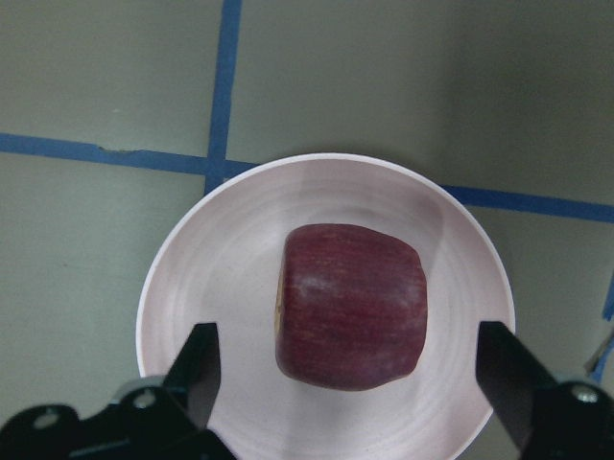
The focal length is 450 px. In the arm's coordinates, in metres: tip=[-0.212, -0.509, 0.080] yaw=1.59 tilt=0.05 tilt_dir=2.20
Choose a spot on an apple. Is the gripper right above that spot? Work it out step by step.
Apple: pixel (350, 309)
Where the gripper would land: (343, 321)
Error right in the picture: about 0.003 m
Error up in the picture: about 0.005 m
Picture right, in the arm's axes = (cos(yaw), sin(yaw)) = (cos(1.59), sin(1.59)) = (-0.019, 1.000)
Picture up, in the arm's axes = (-sin(yaw), cos(yaw)) = (-1.000, -0.019)
Move = error right * picture right + error up * picture up = 0.003 * (-0.019, 1.000) + 0.005 * (-1.000, -0.019) = (-0.005, 0.003) m
Goal = tip + move = (-0.212, -0.509) + (-0.005, 0.003) = (-0.217, -0.506) m
Length of the move = sqrt((-0.005)^2 + 0.003^2) = 0.006 m
Lined up (within 0.02 m)? 0.006 < 0.02, so yes
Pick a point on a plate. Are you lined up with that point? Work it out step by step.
Plate: pixel (214, 272)
Where the gripper would land: (343, 321)
Error right in the picture: about -0.064 m
Error up in the picture: about 0.001 m
Picture right, in the arm's axes = (cos(yaw), sin(yaw)) = (cos(1.59), sin(1.59)) = (-0.019, 1.000)
Picture up, in the arm's axes = (-sin(yaw), cos(yaw)) = (-1.000, -0.019)
Move = error right * picture right + error up * picture up = -0.064 * (-0.019, 1.000) + 0.001 * (-1.000, -0.019) = (0.000, -0.064) m
Goal = tip + move = (-0.212, -0.509) + (0.000, -0.064) = (-0.212, -0.573) m
Length of the move = sqrt(0.000^2 + (-0.064)^2) = 0.064 m
Lined up (within 0.02 m)? 0.064 >= 0.02, so no
